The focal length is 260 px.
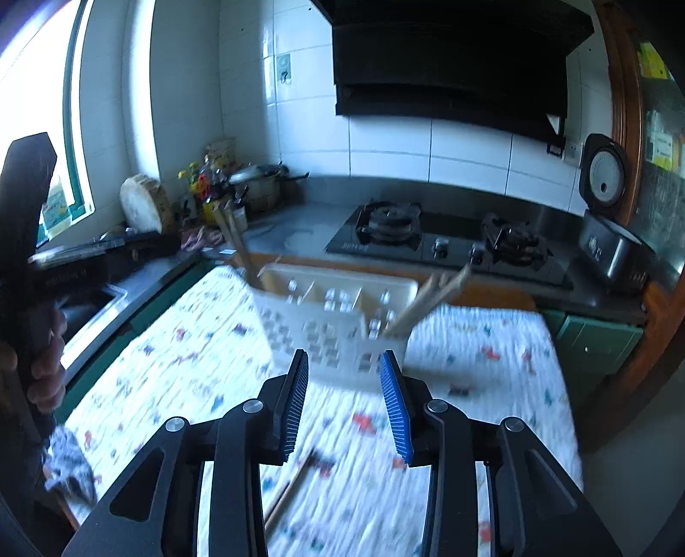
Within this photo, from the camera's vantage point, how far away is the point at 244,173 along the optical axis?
3.104ft

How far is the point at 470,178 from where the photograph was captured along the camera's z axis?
2.931ft

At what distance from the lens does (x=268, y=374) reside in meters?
0.37

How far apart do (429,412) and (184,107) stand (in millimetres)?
1306

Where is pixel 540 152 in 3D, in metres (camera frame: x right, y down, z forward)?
(0.787, -0.552, 0.711)

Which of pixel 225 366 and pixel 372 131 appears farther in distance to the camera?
pixel 372 131

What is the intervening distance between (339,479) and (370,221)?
0.74 meters

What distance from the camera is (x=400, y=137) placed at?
0.89m

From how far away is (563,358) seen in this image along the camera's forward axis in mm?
559

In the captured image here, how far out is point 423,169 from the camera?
942 mm

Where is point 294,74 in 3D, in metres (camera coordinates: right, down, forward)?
(-0.199, -0.925, 0.830)

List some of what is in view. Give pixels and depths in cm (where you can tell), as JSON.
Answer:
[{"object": "sink", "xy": [98, 309]}, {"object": "loose wooden stick", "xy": [285, 496], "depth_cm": 21.7}]

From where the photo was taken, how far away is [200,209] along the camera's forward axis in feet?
2.99

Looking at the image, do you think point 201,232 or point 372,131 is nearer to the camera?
point 201,232

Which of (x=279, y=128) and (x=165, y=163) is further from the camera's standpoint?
(x=279, y=128)

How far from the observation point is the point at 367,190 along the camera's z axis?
1.04 m

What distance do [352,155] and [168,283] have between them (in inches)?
33.54

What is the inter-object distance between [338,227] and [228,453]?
0.85 metres
